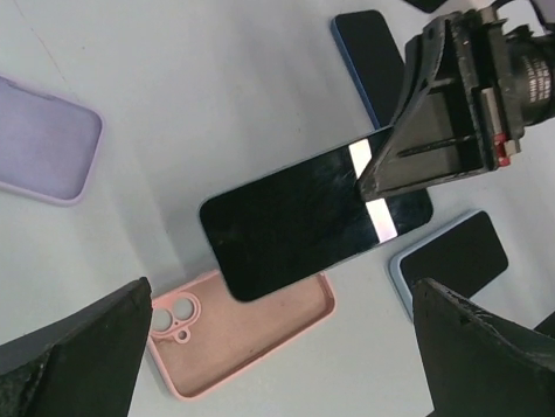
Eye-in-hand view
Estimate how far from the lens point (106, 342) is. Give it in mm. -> 111 millimeters.
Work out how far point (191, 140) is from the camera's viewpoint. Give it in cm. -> 36.9 centimeters.
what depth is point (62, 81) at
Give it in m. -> 0.337 meters.
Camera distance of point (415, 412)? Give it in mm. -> 393 millimeters.
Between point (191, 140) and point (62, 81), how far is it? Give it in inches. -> 4.0 inches.
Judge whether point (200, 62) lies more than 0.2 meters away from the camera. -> Yes.
